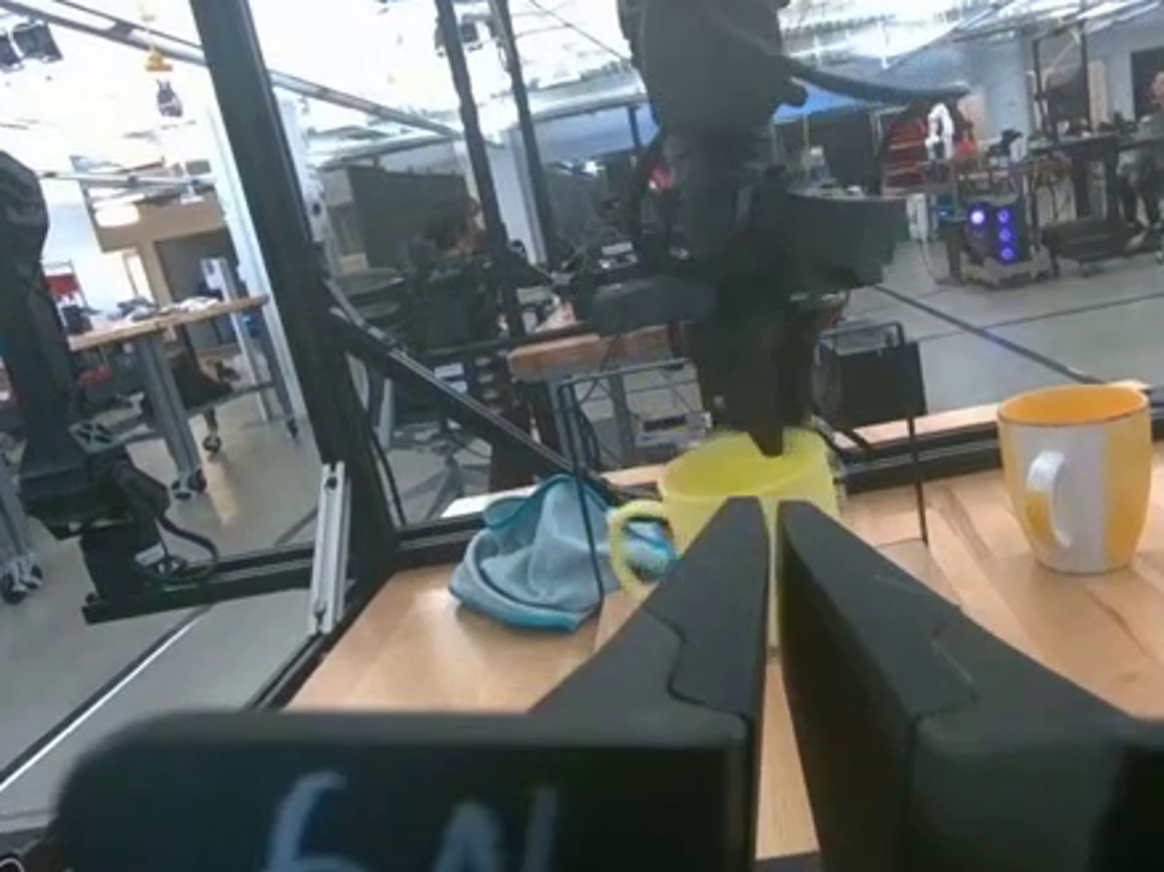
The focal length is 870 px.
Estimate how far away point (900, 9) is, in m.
4.600
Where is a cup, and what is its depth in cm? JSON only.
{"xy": [1075, 436], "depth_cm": 51.1}
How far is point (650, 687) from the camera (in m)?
0.064
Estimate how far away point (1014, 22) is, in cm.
462.9
